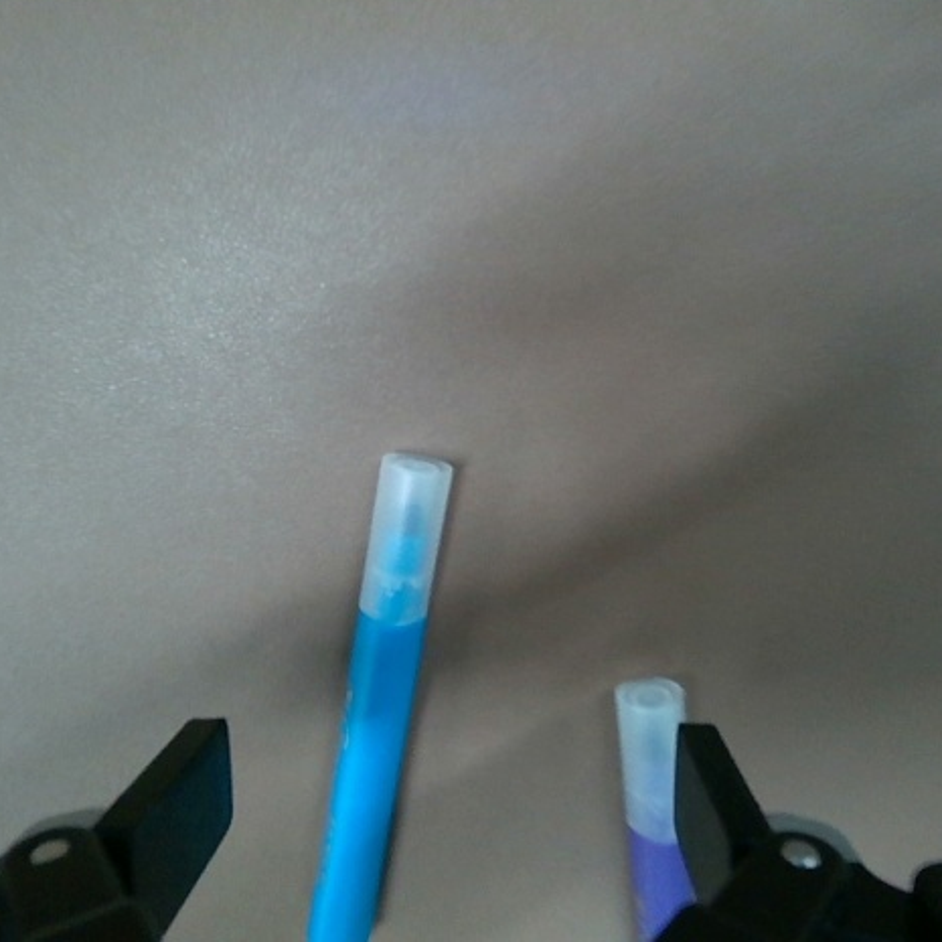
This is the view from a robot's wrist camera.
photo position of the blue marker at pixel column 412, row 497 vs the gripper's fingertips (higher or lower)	higher
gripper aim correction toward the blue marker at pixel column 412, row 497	0.4 in to the left and 2.0 in up
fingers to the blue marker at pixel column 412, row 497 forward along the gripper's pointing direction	0.5 in
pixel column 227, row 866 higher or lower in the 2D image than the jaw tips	lower
